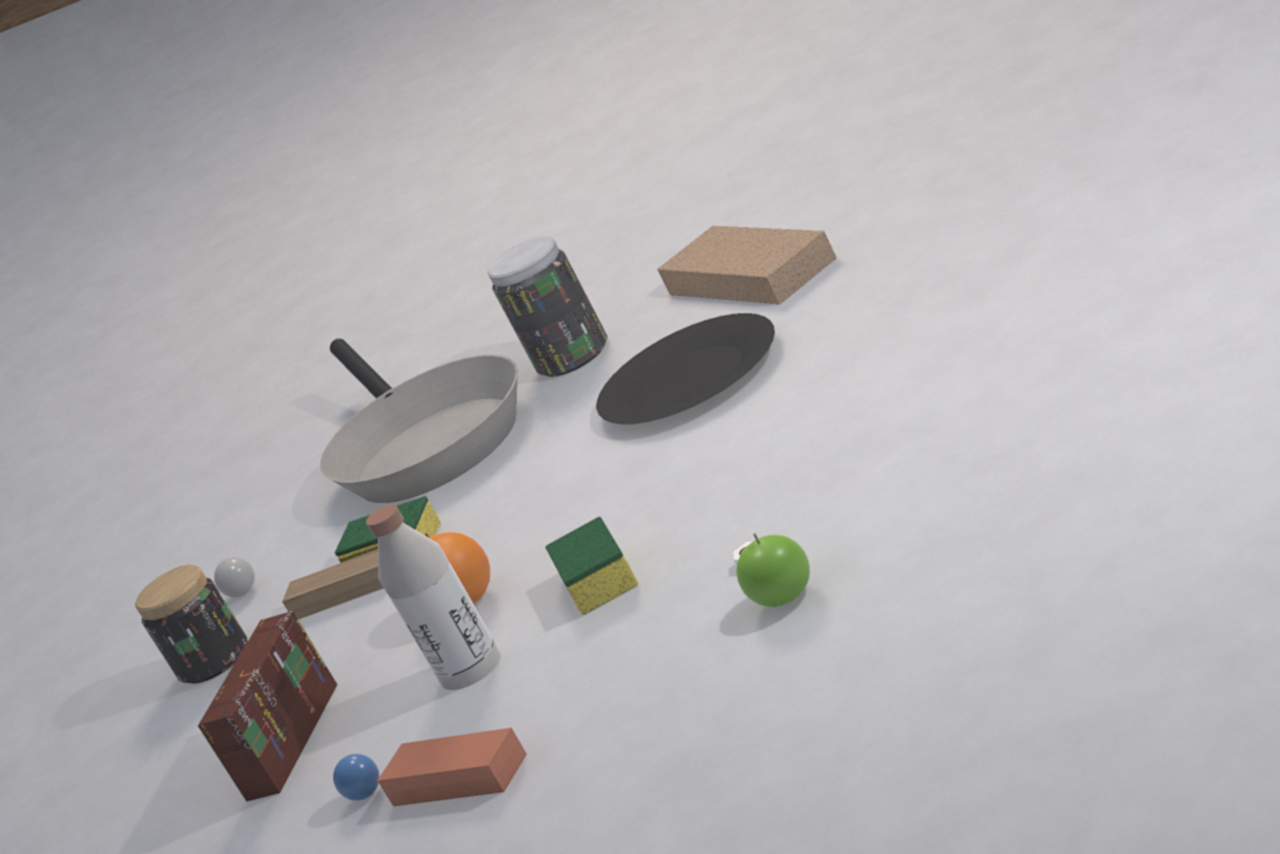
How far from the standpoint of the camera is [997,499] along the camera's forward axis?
210.0 centimetres

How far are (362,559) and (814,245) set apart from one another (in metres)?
0.590

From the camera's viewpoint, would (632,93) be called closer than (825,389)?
No

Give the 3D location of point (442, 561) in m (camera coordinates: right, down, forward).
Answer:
(-0.174, 0.118, 2.205)

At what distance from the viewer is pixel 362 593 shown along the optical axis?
2.494 meters

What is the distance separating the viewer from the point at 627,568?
7.365 ft

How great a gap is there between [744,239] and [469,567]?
23.95 inches

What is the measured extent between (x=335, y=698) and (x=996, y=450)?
65.5 cm

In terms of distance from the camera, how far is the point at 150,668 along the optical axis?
2.576 m

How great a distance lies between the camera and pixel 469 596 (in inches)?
92.02

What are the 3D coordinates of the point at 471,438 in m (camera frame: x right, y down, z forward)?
(-0.176, 0.012, 2.619)

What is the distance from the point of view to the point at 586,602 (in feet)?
7.370

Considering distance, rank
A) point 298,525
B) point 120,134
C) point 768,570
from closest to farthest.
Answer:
point 768,570 → point 298,525 → point 120,134

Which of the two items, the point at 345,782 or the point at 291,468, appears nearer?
the point at 345,782

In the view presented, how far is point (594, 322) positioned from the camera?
2.751 m

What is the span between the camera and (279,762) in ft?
7.320

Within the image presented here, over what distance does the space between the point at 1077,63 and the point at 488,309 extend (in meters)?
0.756
